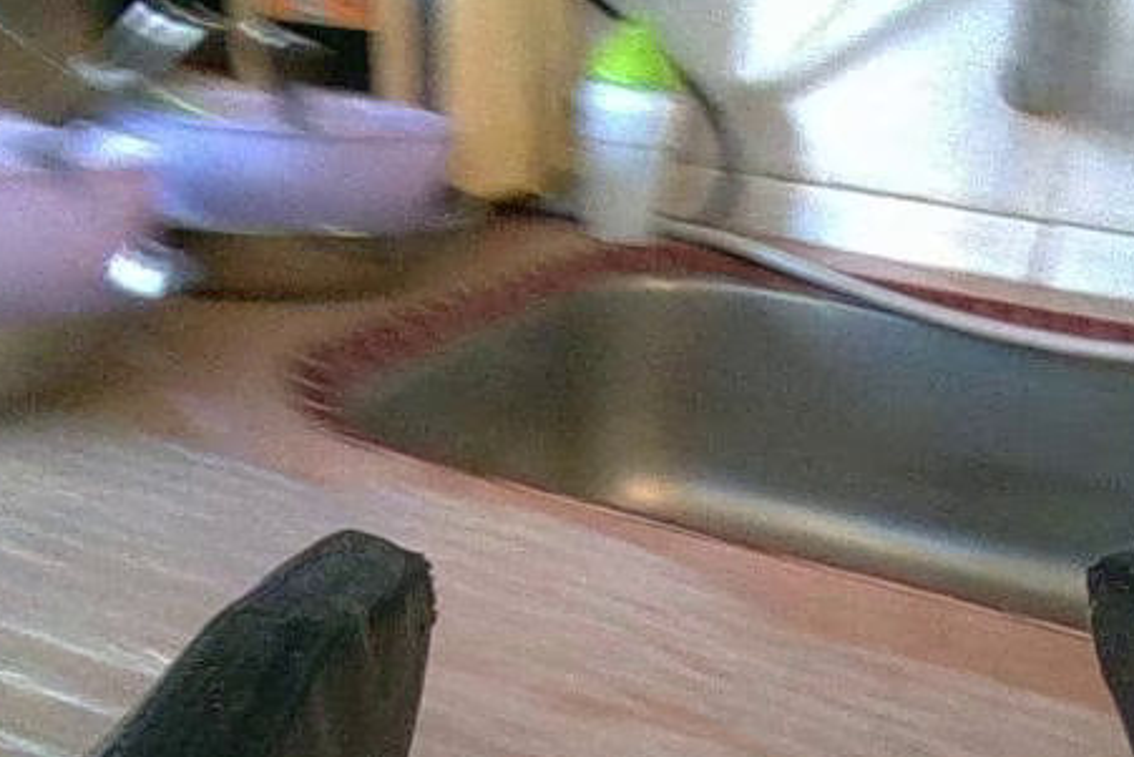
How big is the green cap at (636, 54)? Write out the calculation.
Physical size ≈ 4.0 cm
Endpoints: (596, 47), (670, 60)
Apparent size = √((670 − 596)² + (60 − 47)²) = 75 px
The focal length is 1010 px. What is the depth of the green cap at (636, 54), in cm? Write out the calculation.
Depth = focal length × physical size / apparent size = 1010 × 4.0 / 75 = 53.9 cm
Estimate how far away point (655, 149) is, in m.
0.55
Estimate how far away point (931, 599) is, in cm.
23.2
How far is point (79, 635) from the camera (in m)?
0.19
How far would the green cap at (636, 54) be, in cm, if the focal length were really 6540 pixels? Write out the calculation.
Depth = focal length × physical size / apparent size = 6540 × 4.0 / 75 = 348.8 cm
